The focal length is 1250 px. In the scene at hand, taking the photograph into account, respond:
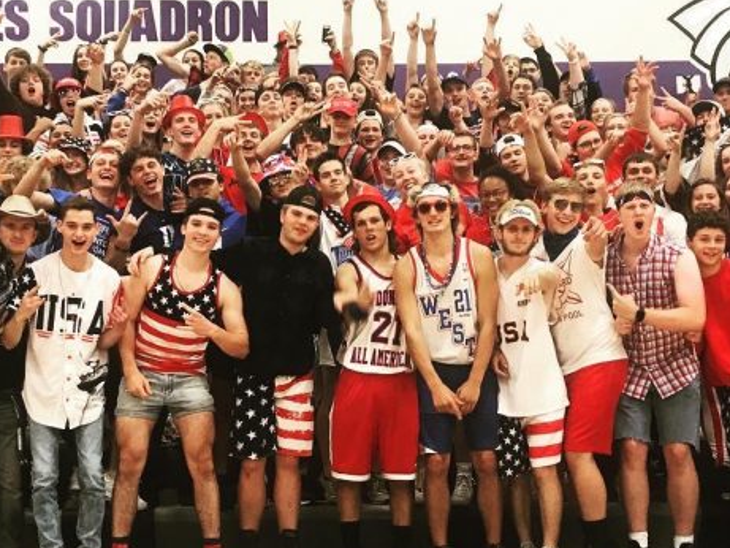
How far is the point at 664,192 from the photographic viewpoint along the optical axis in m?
6.84

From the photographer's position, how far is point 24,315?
5144 millimetres

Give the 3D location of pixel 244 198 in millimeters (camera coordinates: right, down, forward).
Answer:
(-593, -370, 6139)

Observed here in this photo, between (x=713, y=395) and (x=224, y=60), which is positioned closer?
(x=713, y=395)

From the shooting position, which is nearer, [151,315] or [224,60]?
[151,315]

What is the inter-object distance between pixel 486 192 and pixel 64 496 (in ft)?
8.26

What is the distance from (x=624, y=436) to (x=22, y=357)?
2631 mm

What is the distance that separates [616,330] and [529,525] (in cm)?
96

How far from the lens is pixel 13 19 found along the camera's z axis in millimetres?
11490

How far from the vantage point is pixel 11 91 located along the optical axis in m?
8.84

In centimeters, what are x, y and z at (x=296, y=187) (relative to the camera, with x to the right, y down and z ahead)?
(-31, -38, 558)

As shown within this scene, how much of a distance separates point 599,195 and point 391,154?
1229mm

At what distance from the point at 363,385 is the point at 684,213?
2158 mm

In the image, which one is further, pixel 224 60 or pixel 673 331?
pixel 224 60

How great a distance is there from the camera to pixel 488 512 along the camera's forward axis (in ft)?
17.9

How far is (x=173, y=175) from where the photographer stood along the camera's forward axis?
616 cm

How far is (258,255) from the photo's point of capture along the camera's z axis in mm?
5548

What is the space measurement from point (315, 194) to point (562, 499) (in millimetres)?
1788

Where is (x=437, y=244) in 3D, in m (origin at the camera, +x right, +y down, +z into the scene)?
(0.32, -0.13, 5.52)

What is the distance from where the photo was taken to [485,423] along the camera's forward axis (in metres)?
5.45

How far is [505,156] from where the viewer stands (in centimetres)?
631
